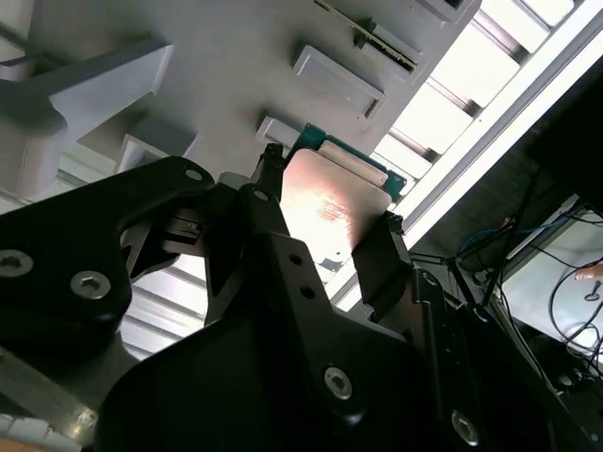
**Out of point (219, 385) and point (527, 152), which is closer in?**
Point (219, 385) is closer to the camera.

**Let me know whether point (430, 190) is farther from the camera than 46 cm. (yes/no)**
No

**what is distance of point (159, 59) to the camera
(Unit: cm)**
I'd say 22 cm.

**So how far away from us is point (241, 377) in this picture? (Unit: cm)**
Approximately 6 cm.

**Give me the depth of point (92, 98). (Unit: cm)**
Maybe 15 cm.

